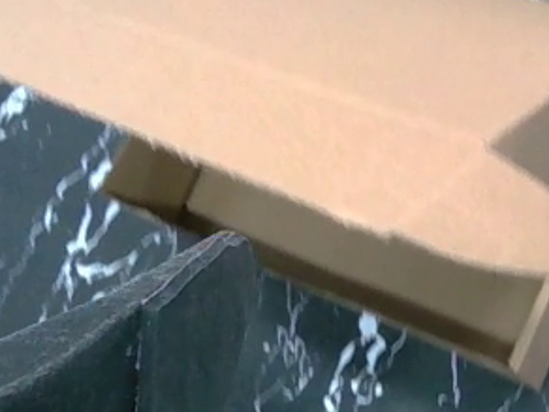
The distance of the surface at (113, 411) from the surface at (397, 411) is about 34.9 cm.
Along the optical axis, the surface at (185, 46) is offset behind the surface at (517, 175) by 7.7 cm.
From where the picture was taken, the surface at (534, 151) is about 29.0 cm away.
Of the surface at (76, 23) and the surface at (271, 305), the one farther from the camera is the surface at (271, 305).
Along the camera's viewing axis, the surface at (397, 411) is 42.8 cm out.
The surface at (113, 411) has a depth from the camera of 9.9 cm.
